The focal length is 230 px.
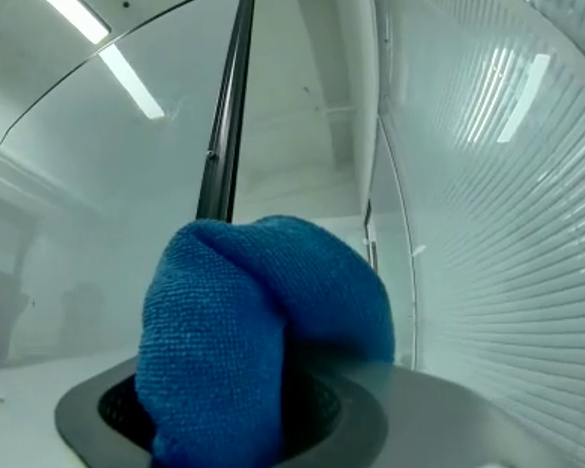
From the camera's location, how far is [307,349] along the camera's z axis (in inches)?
3.36

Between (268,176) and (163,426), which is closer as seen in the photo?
(163,426)

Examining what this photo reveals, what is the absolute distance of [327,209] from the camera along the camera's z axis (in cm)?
288.7

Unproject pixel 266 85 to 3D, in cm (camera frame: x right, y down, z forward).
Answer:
(-17.5, -140.8, 191.2)

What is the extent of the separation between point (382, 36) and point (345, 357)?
1.353 m

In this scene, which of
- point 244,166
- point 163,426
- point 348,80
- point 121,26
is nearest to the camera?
point 163,426

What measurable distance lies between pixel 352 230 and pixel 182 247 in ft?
9.185

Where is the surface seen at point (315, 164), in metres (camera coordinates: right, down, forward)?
(0.326, -0.926, 3.053)

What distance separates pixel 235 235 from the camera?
7.4 centimetres

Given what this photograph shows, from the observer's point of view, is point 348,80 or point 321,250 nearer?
point 321,250

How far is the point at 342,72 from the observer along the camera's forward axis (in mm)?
1810

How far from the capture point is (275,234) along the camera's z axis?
0.256 ft

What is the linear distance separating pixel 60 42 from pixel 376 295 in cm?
263.8

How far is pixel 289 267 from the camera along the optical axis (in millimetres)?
76

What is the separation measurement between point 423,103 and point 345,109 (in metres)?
1.586

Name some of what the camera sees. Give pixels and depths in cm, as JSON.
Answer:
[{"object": "blue cloth", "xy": [248, 312], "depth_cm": 6.8}]

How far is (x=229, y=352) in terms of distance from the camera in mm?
61

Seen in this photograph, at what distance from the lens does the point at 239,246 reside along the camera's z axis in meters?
0.072
